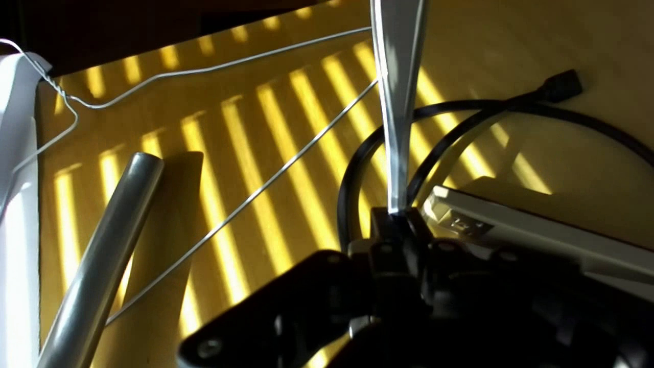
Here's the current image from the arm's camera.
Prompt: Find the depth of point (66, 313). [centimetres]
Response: 17.6 centimetres

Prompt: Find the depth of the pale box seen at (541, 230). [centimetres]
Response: 19.2 centimetres

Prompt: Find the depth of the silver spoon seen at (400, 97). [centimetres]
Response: 14.4 centimetres

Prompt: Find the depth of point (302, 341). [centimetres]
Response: 10.5 centimetres

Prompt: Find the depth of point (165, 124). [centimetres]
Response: 26.3 centimetres

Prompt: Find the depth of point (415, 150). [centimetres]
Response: 25.7 centimetres

